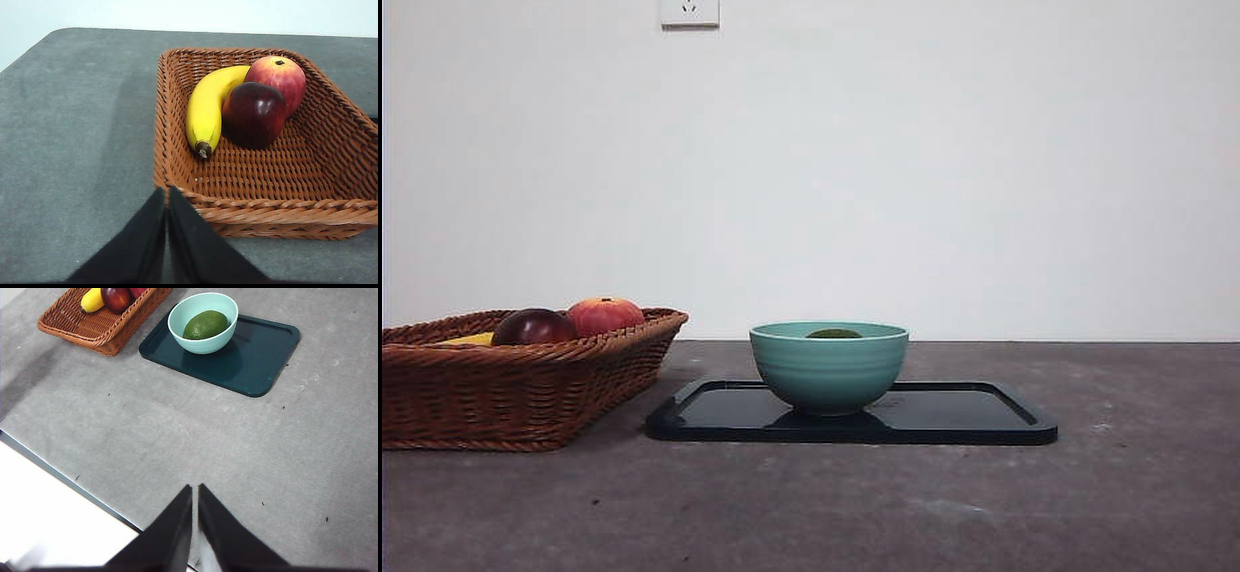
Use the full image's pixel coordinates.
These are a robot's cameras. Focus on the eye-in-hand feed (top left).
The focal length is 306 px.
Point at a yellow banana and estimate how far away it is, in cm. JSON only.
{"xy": [211, 107], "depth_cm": 31.8}
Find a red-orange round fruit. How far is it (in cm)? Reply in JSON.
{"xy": [279, 80], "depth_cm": 33.2}
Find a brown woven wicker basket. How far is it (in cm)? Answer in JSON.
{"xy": [263, 168], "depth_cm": 30.0}
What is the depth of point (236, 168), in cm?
30.1
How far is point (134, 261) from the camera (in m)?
0.074
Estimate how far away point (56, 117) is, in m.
0.389
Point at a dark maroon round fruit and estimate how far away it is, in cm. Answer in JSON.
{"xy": [254, 113], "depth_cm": 29.8}
